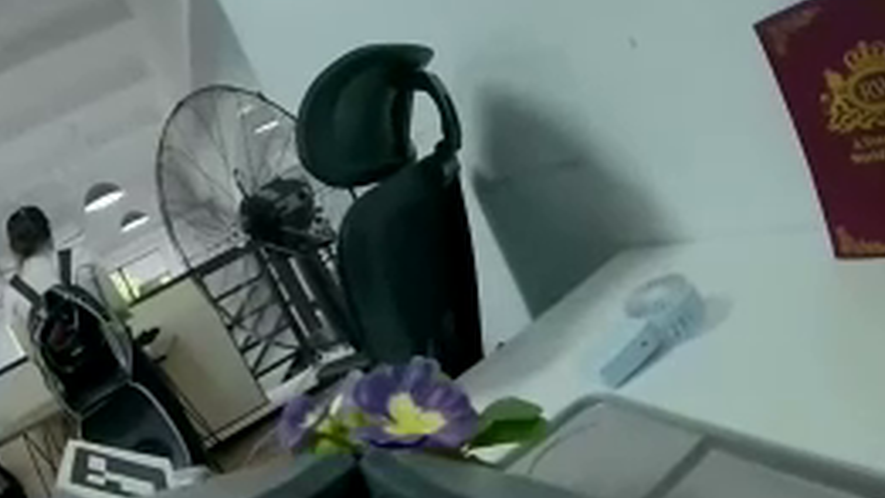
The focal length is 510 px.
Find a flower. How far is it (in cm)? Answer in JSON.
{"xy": [411, 408], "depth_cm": 23.6}
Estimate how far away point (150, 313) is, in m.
2.53
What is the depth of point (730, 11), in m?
0.41
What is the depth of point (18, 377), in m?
2.20
